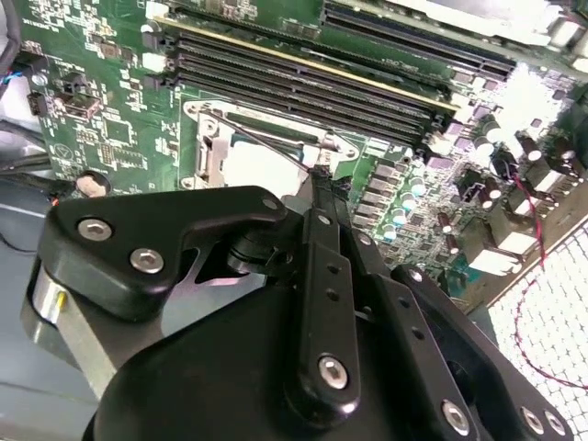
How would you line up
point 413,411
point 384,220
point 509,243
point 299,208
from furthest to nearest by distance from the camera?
point 384,220 → point 509,243 → point 299,208 → point 413,411

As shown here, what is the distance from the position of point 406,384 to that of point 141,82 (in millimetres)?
197

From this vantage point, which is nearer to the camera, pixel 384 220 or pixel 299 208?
pixel 299 208

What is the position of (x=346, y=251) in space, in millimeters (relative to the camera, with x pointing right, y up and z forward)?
(18, -11, 119)

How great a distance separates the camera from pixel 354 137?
205 millimetres

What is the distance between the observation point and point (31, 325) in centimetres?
8.1

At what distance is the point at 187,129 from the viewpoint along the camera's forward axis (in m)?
0.215

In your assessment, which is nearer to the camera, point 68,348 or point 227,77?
point 68,348

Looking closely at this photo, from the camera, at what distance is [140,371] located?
0.184 feet

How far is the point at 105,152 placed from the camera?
0.771ft

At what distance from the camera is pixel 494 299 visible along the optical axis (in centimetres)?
23.0

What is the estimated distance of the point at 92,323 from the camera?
0.221ft

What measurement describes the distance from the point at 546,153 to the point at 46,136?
300mm

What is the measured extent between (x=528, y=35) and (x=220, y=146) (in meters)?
0.156

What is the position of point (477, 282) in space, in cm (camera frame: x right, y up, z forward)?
(12.7, -4.4, 25.0)

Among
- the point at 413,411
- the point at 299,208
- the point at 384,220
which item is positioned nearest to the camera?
the point at 413,411

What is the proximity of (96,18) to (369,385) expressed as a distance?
0.203 metres

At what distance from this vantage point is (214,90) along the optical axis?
19.2 centimetres

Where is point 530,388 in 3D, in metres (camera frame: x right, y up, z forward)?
(0.057, -0.041, 0.087)

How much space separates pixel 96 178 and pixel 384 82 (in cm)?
19.7

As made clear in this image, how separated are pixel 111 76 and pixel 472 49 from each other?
18.3 centimetres

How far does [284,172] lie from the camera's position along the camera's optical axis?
0.218 m

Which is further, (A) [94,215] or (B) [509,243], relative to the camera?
(B) [509,243]
